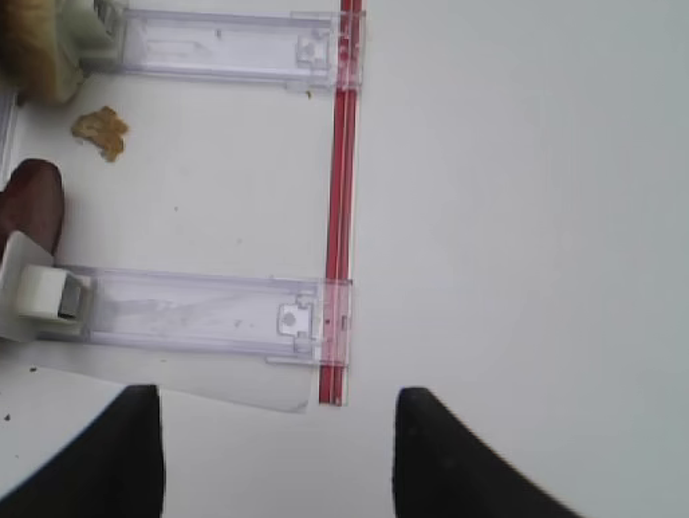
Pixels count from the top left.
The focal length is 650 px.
- Q: how far are the fingertips from the red strip at pixel 331,384?
(1) 10.3 cm
(2) 16.8 cm
- 2
